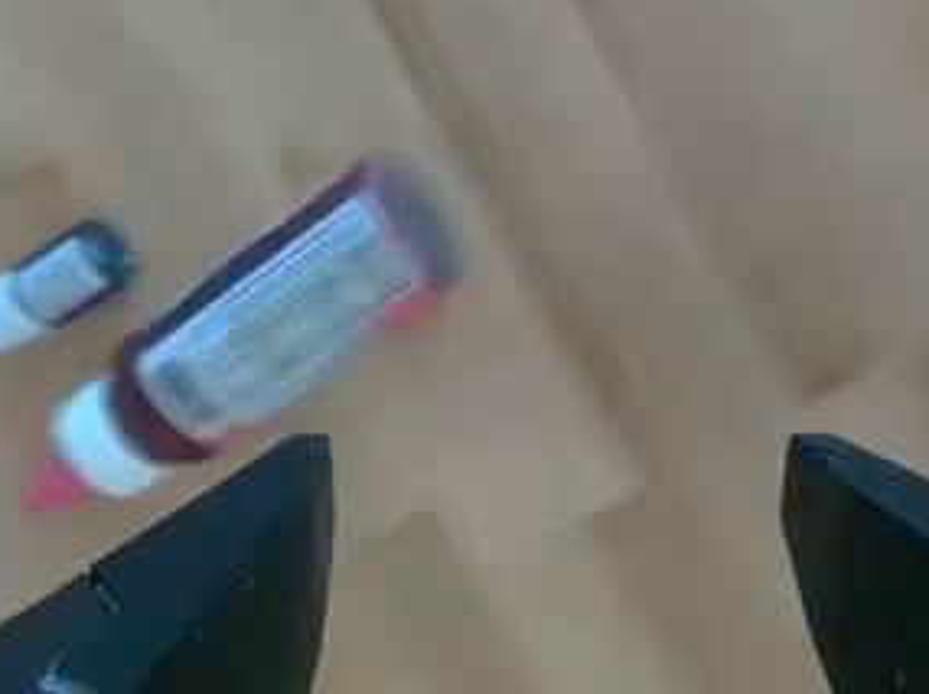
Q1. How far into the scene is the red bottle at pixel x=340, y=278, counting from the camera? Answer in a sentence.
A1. From where the picture was taken, the red bottle at pixel x=340, y=278 is about 8.8 inches away.

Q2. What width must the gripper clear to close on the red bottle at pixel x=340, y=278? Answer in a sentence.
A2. A gripper closing on the red bottle at pixel x=340, y=278 needs an opening of about 1.3 inches.

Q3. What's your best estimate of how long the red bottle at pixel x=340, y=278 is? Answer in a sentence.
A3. The true length of the red bottle at pixel x=340, y=278, not its pixel size, is 5.2 inches.

